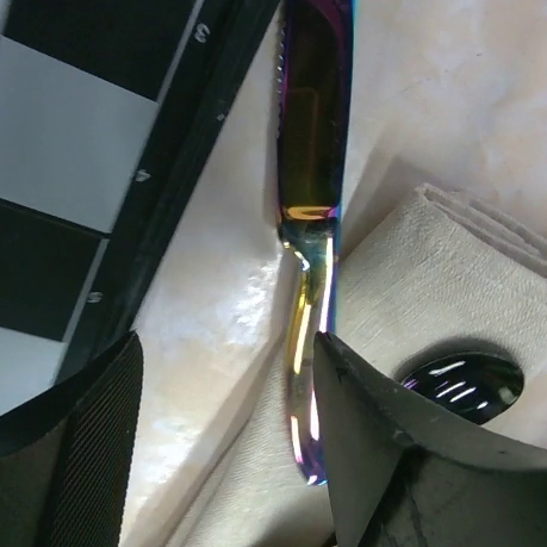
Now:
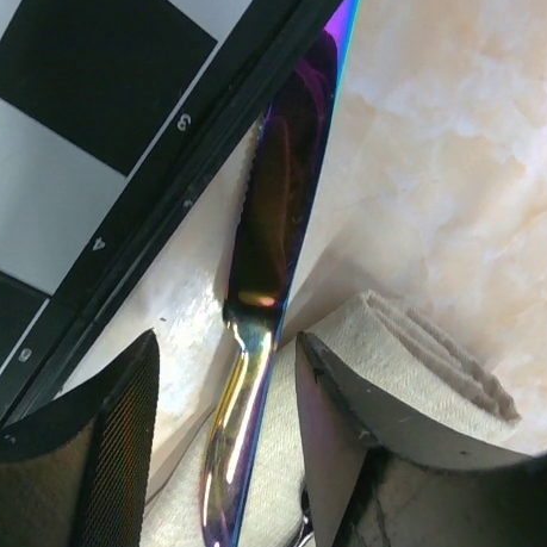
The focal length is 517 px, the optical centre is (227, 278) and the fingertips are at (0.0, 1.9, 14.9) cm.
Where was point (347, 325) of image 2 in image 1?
[406, 223]
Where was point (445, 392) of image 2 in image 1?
[523, 274]
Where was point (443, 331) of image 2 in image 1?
[514, 219]
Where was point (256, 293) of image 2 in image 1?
[308, 208]
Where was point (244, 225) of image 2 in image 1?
[283, 141]
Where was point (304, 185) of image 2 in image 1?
[337, 84]
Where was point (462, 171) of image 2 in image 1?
[510, 37]
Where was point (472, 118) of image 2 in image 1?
out of view
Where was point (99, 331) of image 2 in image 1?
[157, 263]
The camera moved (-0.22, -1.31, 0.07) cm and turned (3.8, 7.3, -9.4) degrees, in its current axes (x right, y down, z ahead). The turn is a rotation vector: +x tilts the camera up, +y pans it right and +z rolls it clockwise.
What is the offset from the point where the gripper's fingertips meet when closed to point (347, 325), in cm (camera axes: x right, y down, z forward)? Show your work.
In image 1: (406, 223)
Lens distortion: small
Corrected for the turn = (406, 223) rotated by (-3.8, -7.3, 9.4) degrees = (338, 282)
Disparity in y = 282 - 325 = -43 px
Pixels from centre = 282 - 278 = 4 px
Depth = (focal length * move down - pixels from centre * move ahead) / disparity = (517 * (-1.31) - 4 * 0.07) / (-43) = (-677.27 - 0.28) / (-43) = -677.55 / (-43) = 15.8 cm
Right of the camera = (x - centre x) * depth / focal length = (347 - 227) * 15.8 / 517 = 3.7 cm
Down from the camera = (y - centre y) * depth / focal length = (325 - 278) * 15.8 / 517 = 1.4 cm
Offset = (right, down, depth) - fingertips = (3.7, 1.4, 15.8) - (0.0, 1.9, 14.9) = (3.7, -0.5, 0.9) cm
If I closed now, would that point be between the fingertips? maybe
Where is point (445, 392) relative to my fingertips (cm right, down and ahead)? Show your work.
In image 1: (523, 274)
Lens distortion: small
Corrected for the turn = (523, 274) rotated by (-3.8, -7.3, 9.4) degrees = (437, 348)
Disparity in y = 348 - 392 = -44 px
Pixels from centre = 348 - 278 = 70 px
Depth = (focal length * move down - pixels from centre * move ahead) / disparity = (517 * (-1.31) - 70 * 0.07) / (-44) = (-677.27 - 4.9) / (-44) = -682.17 / (-44) = 15.5 cm
Right of the camera = (x - centre x) * depth / focal length = (445 - 227) * 15.5 / 517 = 6.5 cm
Down from the camera = (y - centre y) * depth / focal length = (392 - 278) * 15.5 / 517 = 3.4 cm
Offset = (right, down, depth) - fingertips = (6.5, 3.4, 15.5) - (0.0, 1.9, 14.9) = (6.5, 1.5, 0.6) cm
If I closed now, would that point be between the fingertips? no
